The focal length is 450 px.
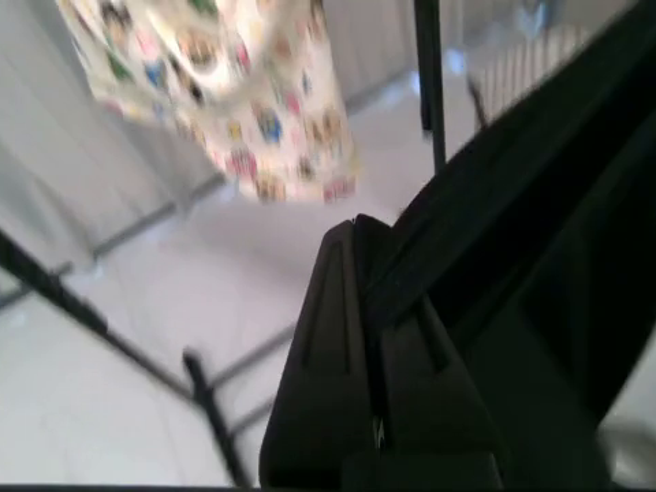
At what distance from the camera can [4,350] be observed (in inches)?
52.72

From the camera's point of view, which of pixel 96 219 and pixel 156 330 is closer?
pixel 156 330

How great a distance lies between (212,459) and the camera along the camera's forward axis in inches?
39.81

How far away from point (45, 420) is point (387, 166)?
124.9cm

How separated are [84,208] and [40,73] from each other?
43.8cm

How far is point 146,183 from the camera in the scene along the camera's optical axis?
1.47 m

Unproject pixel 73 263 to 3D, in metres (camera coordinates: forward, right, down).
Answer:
(1.439, -0.841, 0.057)

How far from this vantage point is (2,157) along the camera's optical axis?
1200 mm

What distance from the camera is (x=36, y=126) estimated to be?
119.9cm

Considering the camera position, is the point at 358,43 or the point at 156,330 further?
the point at 358,43

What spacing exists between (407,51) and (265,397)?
1.32 m

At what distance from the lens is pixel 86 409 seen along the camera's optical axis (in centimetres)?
115.9

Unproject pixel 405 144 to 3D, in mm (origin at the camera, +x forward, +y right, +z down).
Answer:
(1535, 265, -349)

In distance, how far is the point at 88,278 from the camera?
1459 millimetres

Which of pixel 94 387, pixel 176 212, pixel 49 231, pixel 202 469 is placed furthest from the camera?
pixel 176 212

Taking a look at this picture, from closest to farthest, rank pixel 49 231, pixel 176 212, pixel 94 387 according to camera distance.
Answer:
pixel 94 387
pixel 49 231
pixel 176 212

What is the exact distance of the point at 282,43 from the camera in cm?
48.8

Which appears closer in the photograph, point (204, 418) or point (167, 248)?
point (204, 418)

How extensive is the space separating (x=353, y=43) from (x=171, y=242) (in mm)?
927

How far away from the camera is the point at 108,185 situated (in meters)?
1.41

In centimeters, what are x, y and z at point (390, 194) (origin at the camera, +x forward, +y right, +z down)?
(140.8, 19.5, -16.0)

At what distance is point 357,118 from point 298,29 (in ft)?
4.03

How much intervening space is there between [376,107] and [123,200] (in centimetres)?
96.8
